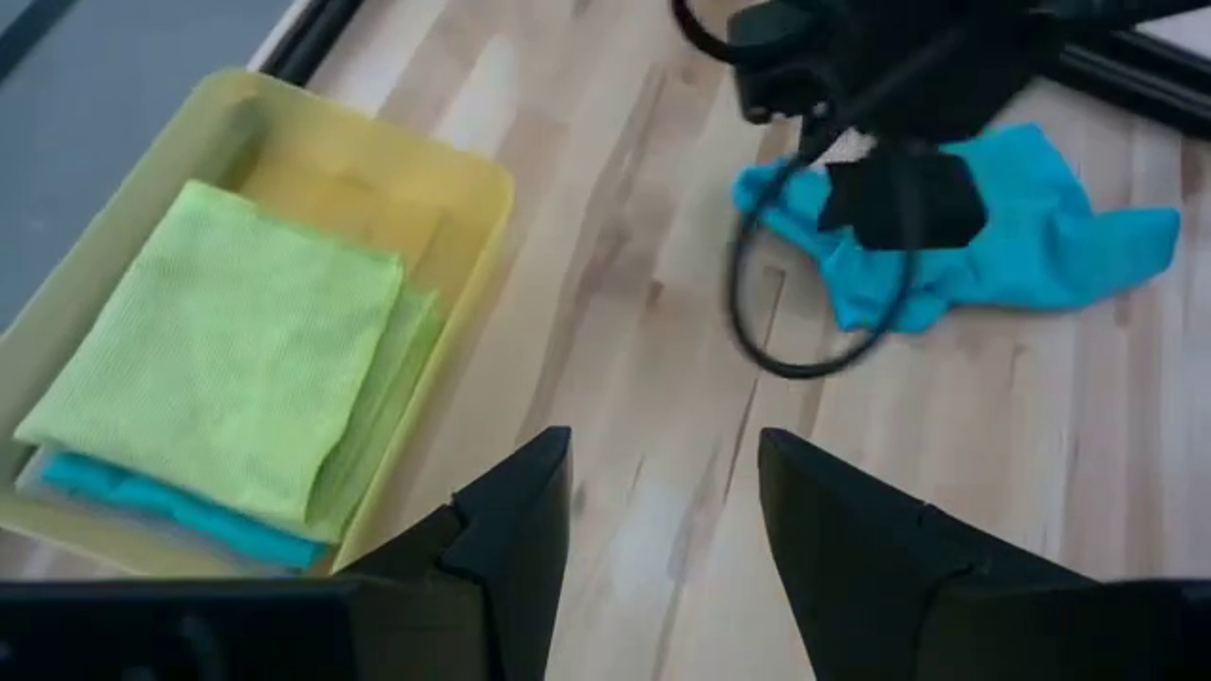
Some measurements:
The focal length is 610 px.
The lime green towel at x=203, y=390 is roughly 13.0 centimeters across.
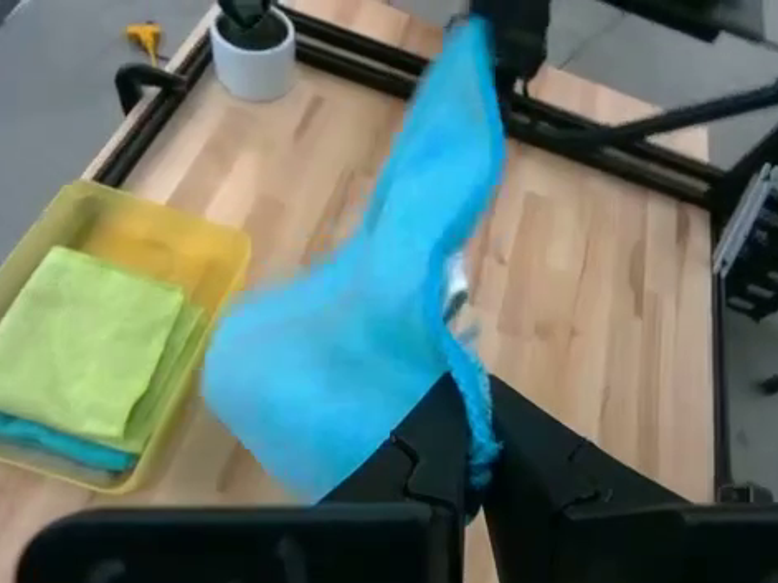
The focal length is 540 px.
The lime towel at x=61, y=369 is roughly 13.1 centimeters across.
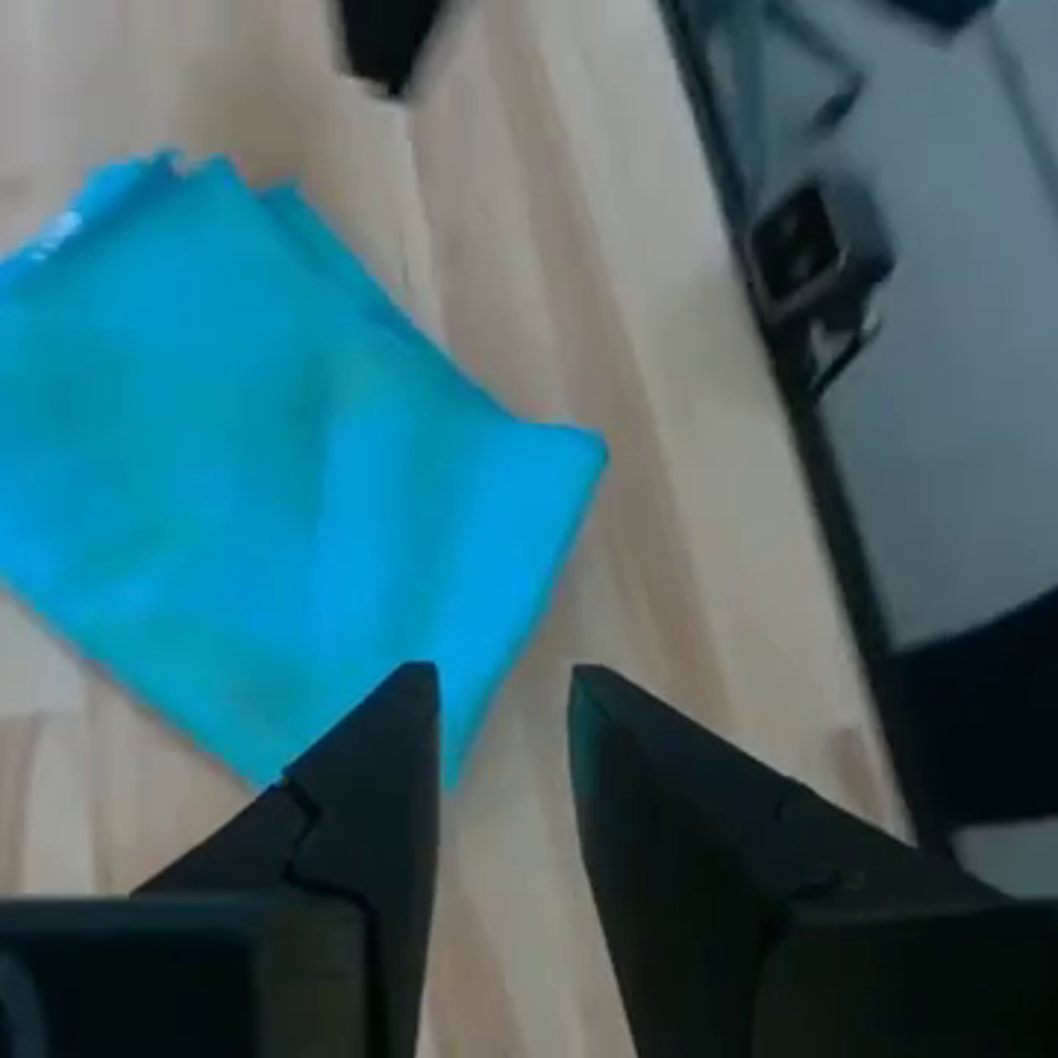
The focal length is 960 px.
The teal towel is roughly 19.2 centimeters across.
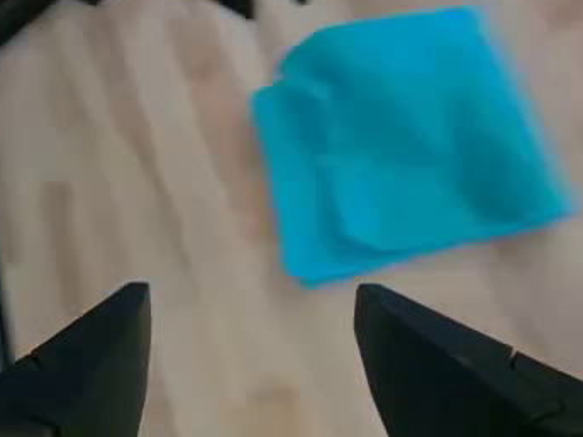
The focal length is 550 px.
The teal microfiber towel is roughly 15.9 centimeters across.
